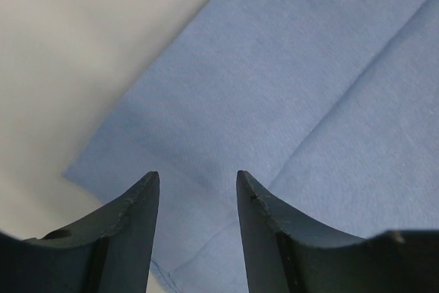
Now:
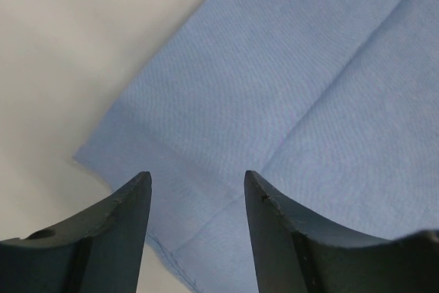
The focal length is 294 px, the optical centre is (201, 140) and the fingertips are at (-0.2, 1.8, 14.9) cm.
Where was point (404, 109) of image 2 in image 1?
[419, 124]
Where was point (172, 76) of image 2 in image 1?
[171, 87]
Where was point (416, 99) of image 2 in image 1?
[432, 113]
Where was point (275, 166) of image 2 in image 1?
[281, 185]
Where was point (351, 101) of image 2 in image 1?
[364, 115]
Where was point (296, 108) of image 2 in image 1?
[304, 122]
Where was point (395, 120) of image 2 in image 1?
[409, 135]
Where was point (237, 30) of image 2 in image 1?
[242, 38]
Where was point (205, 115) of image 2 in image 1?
[206, 130]
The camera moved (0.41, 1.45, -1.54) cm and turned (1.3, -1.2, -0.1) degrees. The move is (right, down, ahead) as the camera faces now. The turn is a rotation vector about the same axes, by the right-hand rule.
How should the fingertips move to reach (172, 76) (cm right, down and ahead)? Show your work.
Match in image 1: (171, 87)
Lens distortion: small
Corrected for the turn = (171, 87) rotated by (-1.3, 1.2, 0.1) degrees = (177, 94)
Disparity in y = 94 - 76 = 18 px
Pixels from centre = 94 - 140 = -46 px
Depth = (focal length * move down - pixels from centre * move ahead) / disparity = (294 * 1.45 - (-46) * (-1.54)) / 18 = (426.3 - 70.84) / 18 = 355.46 / 18 = 19.7 cm
Right of the camera = (x - centre x) * depth / focal length = (172 - 201) * 19.7 / 294 = -1.9 cm
Down from the camera = (y - centre y) * depth / focal length = (76 - 140) * 19.7 / 294 = -4.3 cm
Offset = (right, down, depth) - fingertips = (-1.9, -4.3, 19.7) - (-0.2, 1.8, 14.9) = (-1.7, -6.1, 4.8) cm
If I closed now, would that point be between the fingertips? no
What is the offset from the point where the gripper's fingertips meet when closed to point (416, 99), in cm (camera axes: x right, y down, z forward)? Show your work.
Match in image 1: (432, 113)
Lens distortion: small
Corrected for the turn = (432, 113) rotated by (-1.3, 1.2, 0.1) degrees = (442, 120)
Disparity in x = 442 - 416 = 26 px
Pixels from centre = 442 - 201 = 241 px
Depth = (focal length * move right - pixels from centre * move ahead) / disparity = (294 * 0.41 - 241 * (-1.54)) / 26 = (120.54 - (-371.14)) / 26 = 491.68 / 26 = 18.9 cm
Right of the camera ≈ 14.1 cm
Down from the camera ≈ -2.7 cm
Offset = (right, down, depth) - fingertips = (14.1, -2.7, 18.9) - (-0.2, 1.8, 14.9) = (14.3, -4.5, 4.0) cm
If I closed now, would that point be between the fingertips? no
